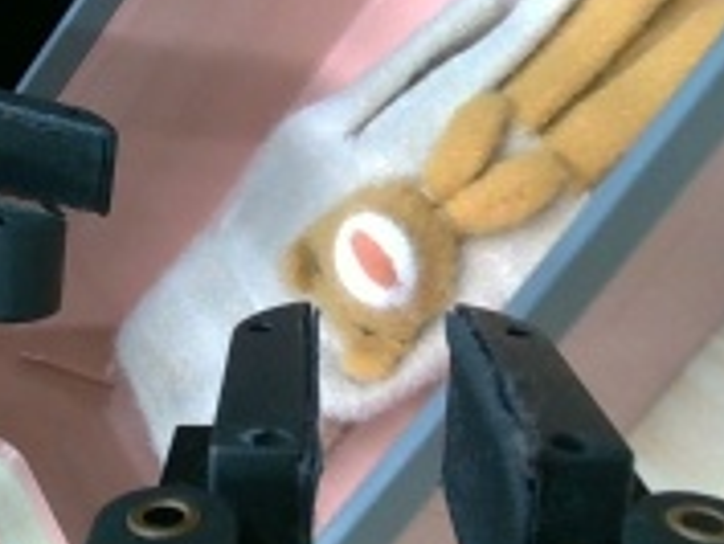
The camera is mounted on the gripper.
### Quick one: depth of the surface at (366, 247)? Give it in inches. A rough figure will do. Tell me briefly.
Roughly 9 in from the viewpoint.

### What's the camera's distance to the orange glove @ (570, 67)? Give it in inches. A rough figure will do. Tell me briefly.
Estimated at 9 in.

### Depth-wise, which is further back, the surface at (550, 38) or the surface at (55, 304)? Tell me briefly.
The surface at (550, 38), I'd say.

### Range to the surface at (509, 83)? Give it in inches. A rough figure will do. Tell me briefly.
Around 9 in.

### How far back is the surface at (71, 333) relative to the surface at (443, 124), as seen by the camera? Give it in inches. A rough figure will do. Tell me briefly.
3 in farther.

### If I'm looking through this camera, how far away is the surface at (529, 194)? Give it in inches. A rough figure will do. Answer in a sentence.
The surface at (529, 194) sits about 9 in away.

